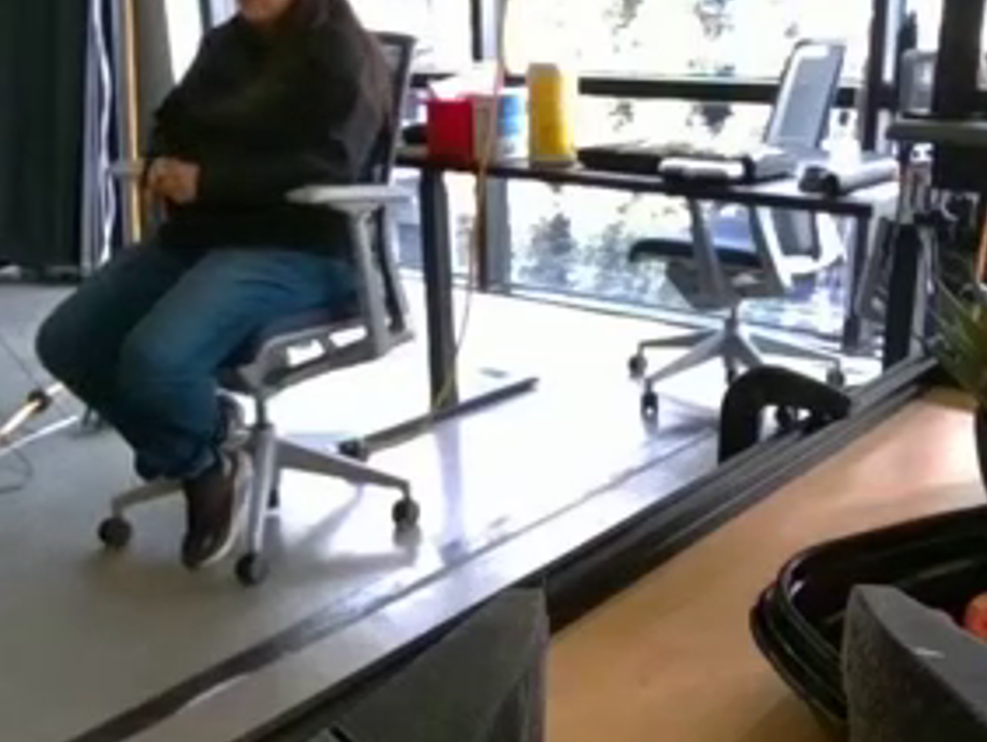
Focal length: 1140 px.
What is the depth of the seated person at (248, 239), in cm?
220.1
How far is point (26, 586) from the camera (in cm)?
231.4
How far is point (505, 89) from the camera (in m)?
2.499
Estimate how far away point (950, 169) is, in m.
1.143
